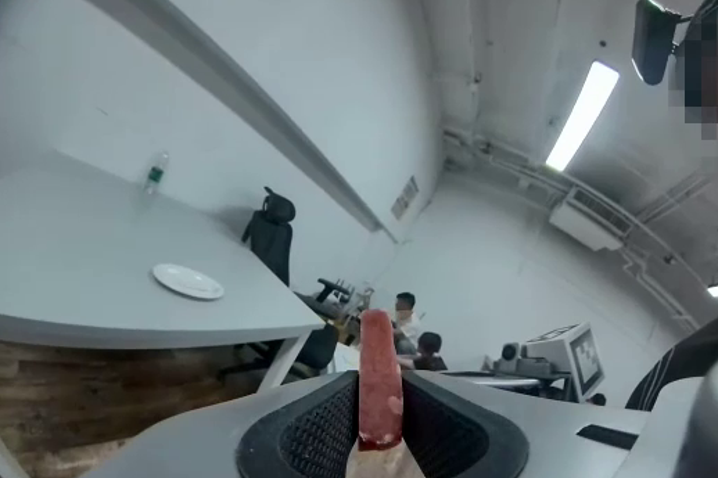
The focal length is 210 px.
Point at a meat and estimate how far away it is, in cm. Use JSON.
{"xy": [379, 373], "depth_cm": 9.7}
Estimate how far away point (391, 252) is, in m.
3.180
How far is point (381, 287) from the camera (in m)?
3.162
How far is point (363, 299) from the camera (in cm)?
272.5
